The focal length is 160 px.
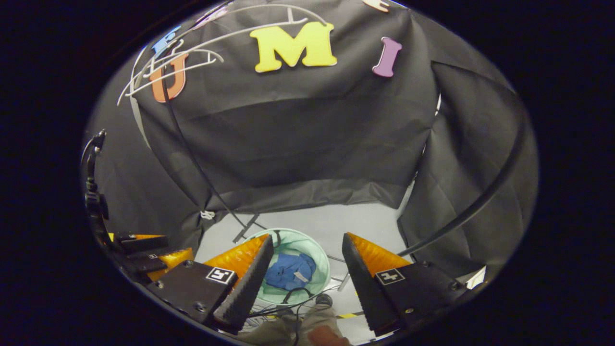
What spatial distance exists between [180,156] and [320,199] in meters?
1.099

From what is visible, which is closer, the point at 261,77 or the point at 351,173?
the point at 261,77

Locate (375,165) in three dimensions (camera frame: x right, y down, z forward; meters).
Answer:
(0.467, -0.093, 1.006)

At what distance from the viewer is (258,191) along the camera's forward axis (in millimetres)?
1124

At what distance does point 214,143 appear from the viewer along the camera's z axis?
0.704 m

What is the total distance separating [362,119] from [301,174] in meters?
0.572

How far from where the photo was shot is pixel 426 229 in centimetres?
65.7

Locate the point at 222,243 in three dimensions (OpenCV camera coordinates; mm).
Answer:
(-638, 564, 905)

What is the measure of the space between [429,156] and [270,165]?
0.969 meters

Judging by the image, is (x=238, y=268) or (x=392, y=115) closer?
(x=238, y=268)

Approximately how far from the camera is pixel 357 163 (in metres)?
1.031

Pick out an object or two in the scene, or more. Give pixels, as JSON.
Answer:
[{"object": "hamper", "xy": [320, 258]}]

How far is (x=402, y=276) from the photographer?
0.062 meters

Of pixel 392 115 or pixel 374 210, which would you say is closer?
pixel 392 115

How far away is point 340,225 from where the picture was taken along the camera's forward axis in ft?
3.500

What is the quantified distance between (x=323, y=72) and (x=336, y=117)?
27.0 cm

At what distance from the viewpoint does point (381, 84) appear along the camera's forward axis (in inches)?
22.23

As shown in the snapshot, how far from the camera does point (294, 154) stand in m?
0.868
